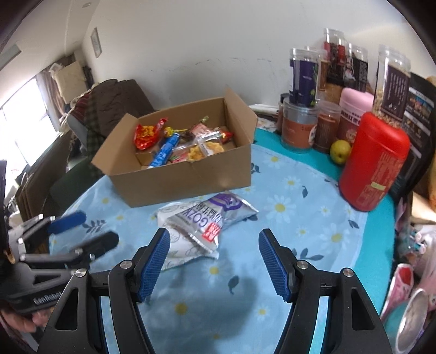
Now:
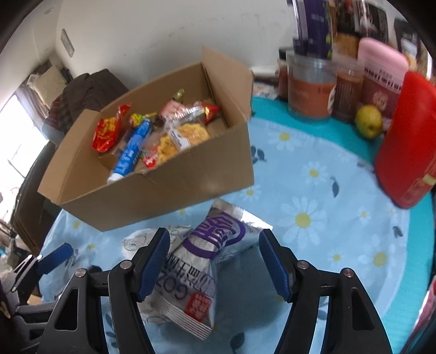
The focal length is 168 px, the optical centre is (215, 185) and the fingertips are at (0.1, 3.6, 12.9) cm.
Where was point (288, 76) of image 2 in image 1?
[283, 116]
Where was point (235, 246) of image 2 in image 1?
[234, 214]
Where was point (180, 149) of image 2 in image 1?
[207, 156]
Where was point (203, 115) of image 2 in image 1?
[221, 137]
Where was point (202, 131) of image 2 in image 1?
[220, 147]
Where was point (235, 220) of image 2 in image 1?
[236, 199]
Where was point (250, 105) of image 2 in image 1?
[254, 136]
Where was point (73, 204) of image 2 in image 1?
[120, 178]
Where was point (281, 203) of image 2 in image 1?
[267, 197]
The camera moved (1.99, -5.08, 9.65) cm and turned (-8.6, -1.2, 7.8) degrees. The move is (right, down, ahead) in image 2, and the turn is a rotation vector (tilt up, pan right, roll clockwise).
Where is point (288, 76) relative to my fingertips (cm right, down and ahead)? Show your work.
Same point in image 1: (283, 116)
Lens distortion: too large to triangulate
Estimated depth ≈ 19.8 cm
Right of the camera ≈ 11.2 cm
Down from the camera ≈ -16.7 cm
From the fingertips = (right, down, depth) − fingertips = (11.2, -16.7, 19.8) − (0.1, 3.6, 12.9) = (11.1, -20.3, 6.9) cm
Between the fingers? no
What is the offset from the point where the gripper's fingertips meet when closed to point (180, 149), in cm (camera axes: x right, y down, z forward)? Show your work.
Same point in image 1: (207, 156)
Lens distortion: small
Without the rotation = (207, 156) rotated by (8.6, 1.2, -7.8) degrees = (205, 130)
Disparity in x = 205 − 180 = 25 px
Pixels from centre = 205 − 215 = -10 px
Depth = (focal length × move right − pixels from centre × move ahead) / disparity = (168 × 1.99 − (-10) × 9.65) / 25 = (334.32 − (-96.5)) / 25 = 430.82 / 25 = 17.2 cm
Right of the camera = (x − centre x) × depth / focal length = (180 − 215) × 17.2 / 168 = -3.6 cm
Down from the camera = (y − centre y) × depth / focal length = (149 − 185) × 17.2 / 168 = -3.7 cm
From the fingertips = (right, down, depth) − fingertips = (-3.6, -3.7, 17.2) − (0.1, 3.6, 12.9) = (-3.7, -7.3, 4.3) cm
Between the fingers? no
